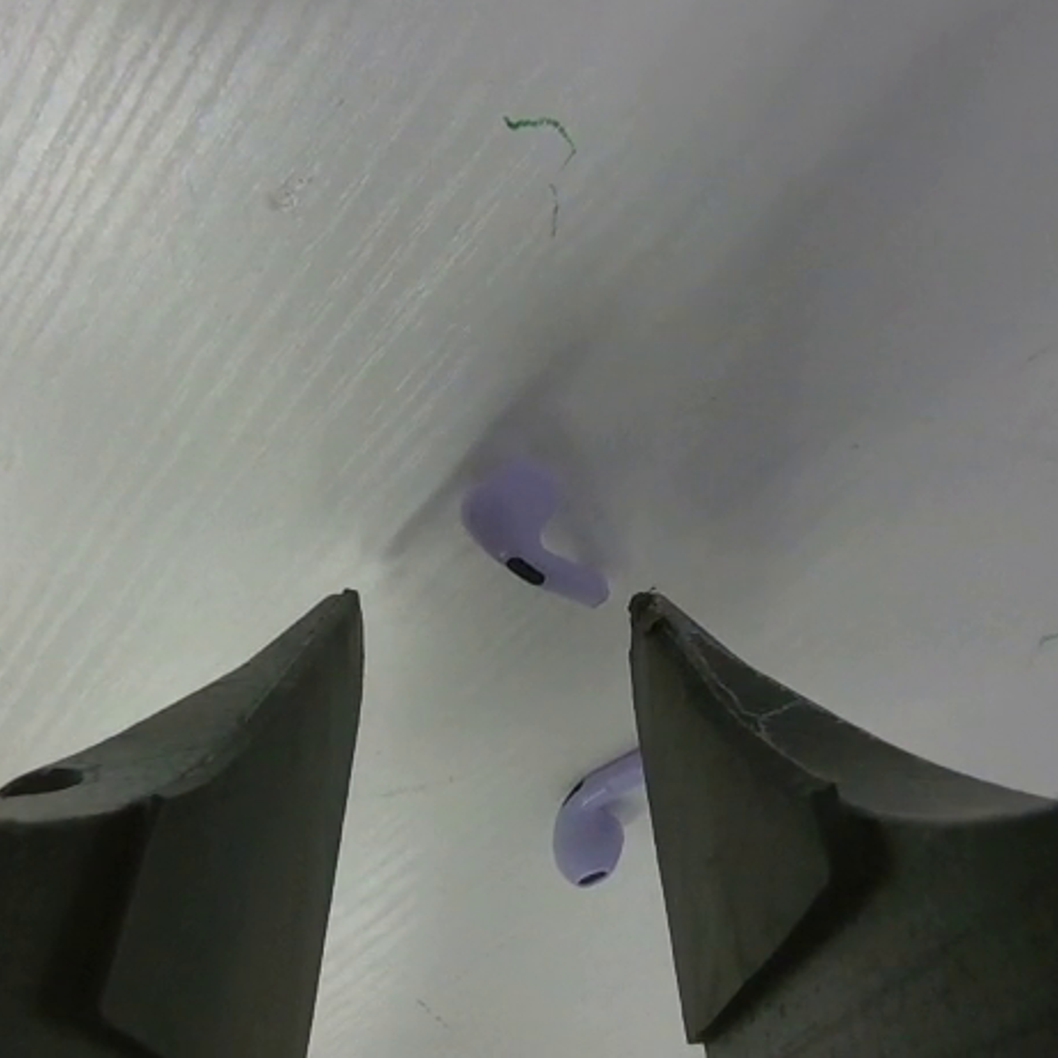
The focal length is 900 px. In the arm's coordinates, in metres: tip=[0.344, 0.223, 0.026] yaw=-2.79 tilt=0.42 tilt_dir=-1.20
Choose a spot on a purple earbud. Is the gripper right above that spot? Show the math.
Purple earbud: at (510, 508)
Spot straight below the gripper: (497, 570)
Gap right in the image ≈ 0.002 m
Gap up in the image ≈ 0.012 m
Image right, in the arm's axes = (cos(yaw), sin(yaw)) = (cos(-2.79), sin(-2.79)) = (-0.939, -0.344)
Image up, in the arm's axes = (-sin(yaw), cos(yaw)) = (0.344, -0.939)
Move = gap right × image right + gap up × image up = 0.002 × (-0.939, -0.344) + 0.012 × (0.344, -0.939) = (0.002, -0.012) m
Target = tip + move = (0.344, 0.223) + (0.002, -0.012) = (0.346, 0.211) m
Length of the move = √(0.002² + (-0.012)²) = 0.012 m
Lined up (within 0.02 m)? 0.012 < 0.02, so yes
